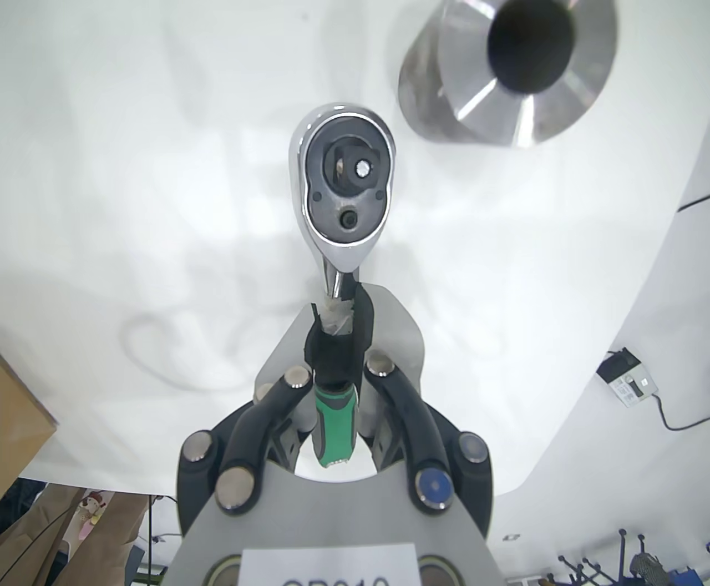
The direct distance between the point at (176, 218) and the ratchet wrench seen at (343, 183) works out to 0.081 m.
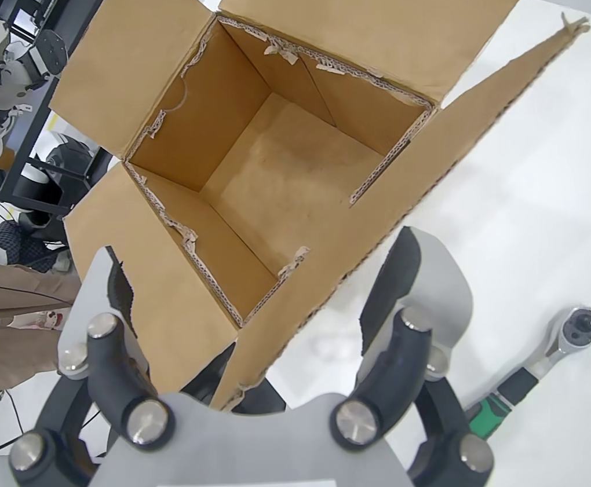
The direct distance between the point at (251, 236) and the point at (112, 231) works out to 0.191 m.
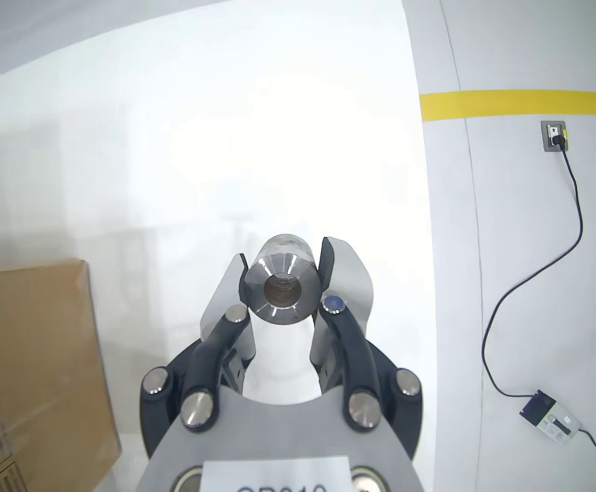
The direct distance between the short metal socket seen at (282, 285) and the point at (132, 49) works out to 0.285 m.
